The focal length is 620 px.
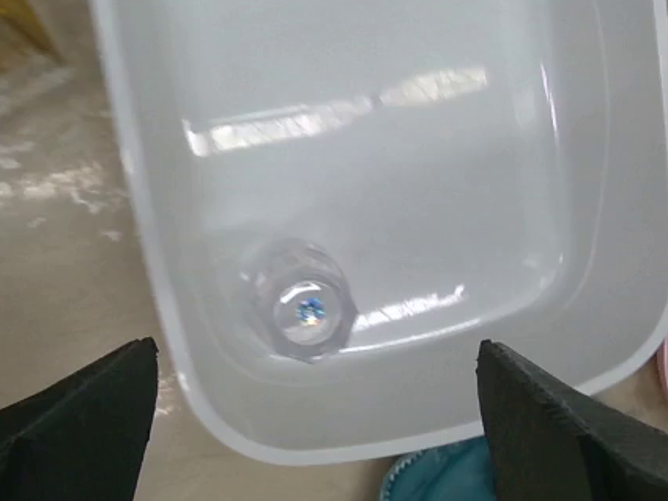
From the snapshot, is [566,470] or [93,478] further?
[93,478]

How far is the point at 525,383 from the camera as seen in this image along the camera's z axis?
110 mm

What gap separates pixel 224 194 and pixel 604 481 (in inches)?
11.75

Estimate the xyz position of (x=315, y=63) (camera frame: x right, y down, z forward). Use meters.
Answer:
(-0.010, -0.108, 0.356)

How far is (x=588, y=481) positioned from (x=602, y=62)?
325mm

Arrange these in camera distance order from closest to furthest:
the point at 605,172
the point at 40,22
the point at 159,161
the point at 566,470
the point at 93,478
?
the point at 566,470
the point at 93,478
the point at 159,161
the point at 40,22
the point at 605,172

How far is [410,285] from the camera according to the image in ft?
1.246

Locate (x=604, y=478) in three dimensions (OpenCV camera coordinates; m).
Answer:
(0.034, 0.029, 0.076)

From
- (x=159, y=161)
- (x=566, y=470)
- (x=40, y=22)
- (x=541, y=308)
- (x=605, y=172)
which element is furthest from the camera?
(x=541, y=308)

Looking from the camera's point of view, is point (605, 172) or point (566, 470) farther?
point (605, 172)

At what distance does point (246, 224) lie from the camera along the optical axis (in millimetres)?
356

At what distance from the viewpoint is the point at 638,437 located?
85mm

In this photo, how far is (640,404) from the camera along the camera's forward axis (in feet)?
1.395

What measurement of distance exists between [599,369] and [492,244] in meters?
0.100

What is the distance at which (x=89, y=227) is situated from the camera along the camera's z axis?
34.2cm

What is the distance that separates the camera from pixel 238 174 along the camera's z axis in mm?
353

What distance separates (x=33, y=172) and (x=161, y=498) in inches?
7.90

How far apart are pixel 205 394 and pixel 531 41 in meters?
0.285

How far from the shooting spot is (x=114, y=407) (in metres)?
0.120

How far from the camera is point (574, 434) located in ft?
0.285

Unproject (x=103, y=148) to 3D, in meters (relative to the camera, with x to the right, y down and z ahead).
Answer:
(-0.127, -0.056, 0.340)

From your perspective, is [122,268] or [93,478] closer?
[93,478]

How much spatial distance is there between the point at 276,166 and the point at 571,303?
0.203 meters
